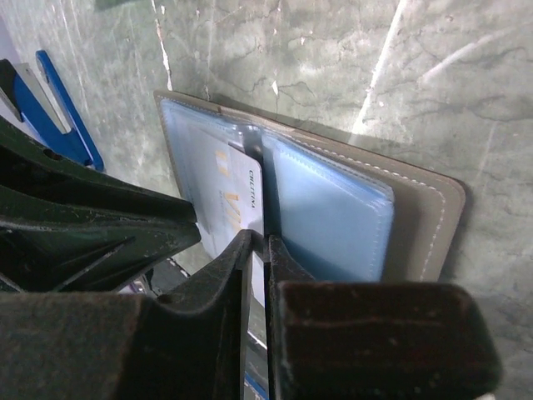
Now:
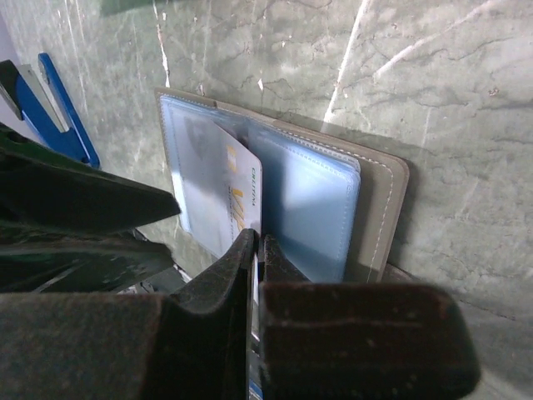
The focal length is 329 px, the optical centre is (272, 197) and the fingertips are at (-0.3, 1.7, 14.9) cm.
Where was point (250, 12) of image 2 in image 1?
[261, 4]
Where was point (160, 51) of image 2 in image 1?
[160, 48]
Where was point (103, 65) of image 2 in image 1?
[101, 63]
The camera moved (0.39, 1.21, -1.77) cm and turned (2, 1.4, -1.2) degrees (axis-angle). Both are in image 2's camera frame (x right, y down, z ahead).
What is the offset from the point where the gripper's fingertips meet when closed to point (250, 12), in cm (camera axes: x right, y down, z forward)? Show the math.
In image 1: (261, 4)
Lens distortion: small
Without the rotation = (261, 4) rotated by (-2, -1.4, 1.2) degrees = (257, 19)
Shift in x = 257 - 250 = 7 px, too small to triangulate
Depth by eye ~ 13.0 cm
Right of the camera = (x - centre x) * depth / focal length = (250 - 272) * 13.0 / 329 = -0.9 cm
Down from the camera = (y - centre y) * depth / focal length = (12 - 197) * 13.0 / 329 = -7.3 cm
Offset = (right, down, depth) - fingertips = (-0.9, -7.3, 13.0) - (-0.3, 1.7, 14.9) = (-0.6, -9.0, -1.9) cm
Between the fingers? no
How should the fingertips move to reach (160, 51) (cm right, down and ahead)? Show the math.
In image 1: (160, 48)
Lens distortion: small
Without the rotation = (160, 48) rotated by (-2, -1.4, 1.2) degrees = (156, 58)
Shift in y = 58 - 51 = 7 px, too small to triangulate
Depth by eye ~ 19.1 cm
Right of the camera ~ -6.6 cm
Down from the camera ~ -8.6 cm
Offset = (right, down, depth) - fingertips = (-6.6, -8.6, 19.1) - (-0.3, 1.7, 14.9) = (-6.3, -10.3, 4.2) cm
Between the fingers? no
